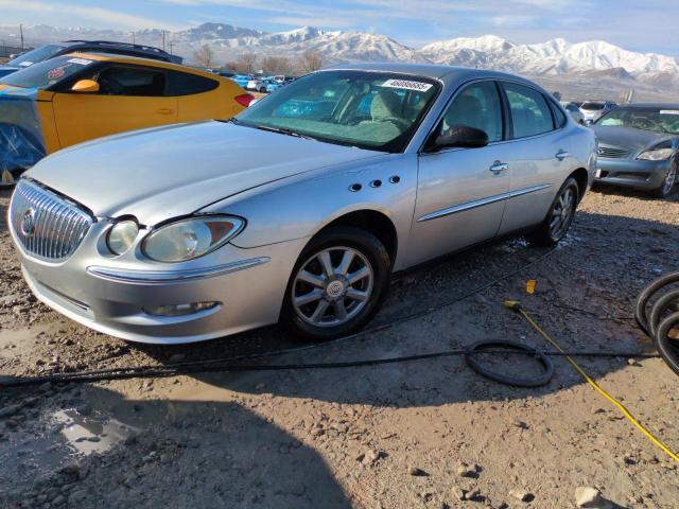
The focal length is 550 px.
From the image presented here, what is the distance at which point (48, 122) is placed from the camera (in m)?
5.93

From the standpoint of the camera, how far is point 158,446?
2293mm

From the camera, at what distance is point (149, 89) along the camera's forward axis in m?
6.68

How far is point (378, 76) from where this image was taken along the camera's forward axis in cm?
400

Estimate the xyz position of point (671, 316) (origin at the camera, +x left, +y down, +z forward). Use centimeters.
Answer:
(-201, 38, 332)

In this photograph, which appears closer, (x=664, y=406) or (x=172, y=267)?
(x=172, y=267)

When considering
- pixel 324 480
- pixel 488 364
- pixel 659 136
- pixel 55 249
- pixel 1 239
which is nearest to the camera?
pixel 324 480

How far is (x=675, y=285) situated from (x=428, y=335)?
2.61 metres

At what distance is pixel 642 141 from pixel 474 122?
6364 mm

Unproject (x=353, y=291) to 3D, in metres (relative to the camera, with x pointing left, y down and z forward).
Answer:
(-0.08, 0.22, 3.23)

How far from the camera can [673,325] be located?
3.33 m

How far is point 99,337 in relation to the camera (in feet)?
10.1

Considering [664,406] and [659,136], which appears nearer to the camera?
[664,406]

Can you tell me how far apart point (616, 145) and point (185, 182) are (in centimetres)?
817

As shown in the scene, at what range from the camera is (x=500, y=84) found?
171 inches

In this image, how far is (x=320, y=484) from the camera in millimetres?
2197

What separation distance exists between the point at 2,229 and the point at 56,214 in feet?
8.58

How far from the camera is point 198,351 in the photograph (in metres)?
3.06

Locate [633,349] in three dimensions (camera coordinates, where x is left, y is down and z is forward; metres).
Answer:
(-1.95, 0.63, 3.62)

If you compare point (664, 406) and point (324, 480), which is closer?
point (324, 480)

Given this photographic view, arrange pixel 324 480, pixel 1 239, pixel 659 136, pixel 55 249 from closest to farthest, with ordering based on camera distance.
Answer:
1. pixel 324 480
2. pixel 55 249
3. pixel 1 239
4. pixel 659 136

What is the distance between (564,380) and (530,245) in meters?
2.47

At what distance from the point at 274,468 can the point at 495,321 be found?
2075mm
